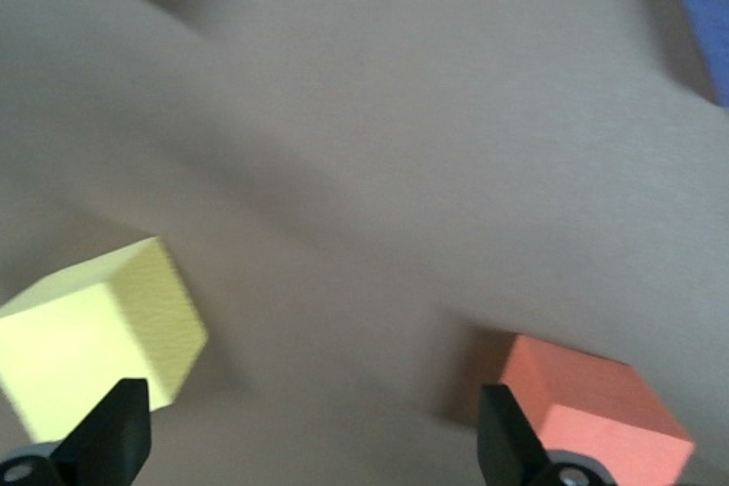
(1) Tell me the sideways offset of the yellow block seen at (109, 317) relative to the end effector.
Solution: 8.6 cm to the left
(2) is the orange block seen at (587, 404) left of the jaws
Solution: Nope
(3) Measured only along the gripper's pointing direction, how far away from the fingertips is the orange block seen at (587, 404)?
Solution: 6.7 cm
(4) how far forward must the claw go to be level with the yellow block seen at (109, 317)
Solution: 6.0 cm
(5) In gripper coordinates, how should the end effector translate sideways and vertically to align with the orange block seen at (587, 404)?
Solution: 11.0 cm to the right, 2.9 cm down
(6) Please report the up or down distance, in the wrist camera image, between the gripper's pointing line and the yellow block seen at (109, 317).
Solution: 1.0 cm up
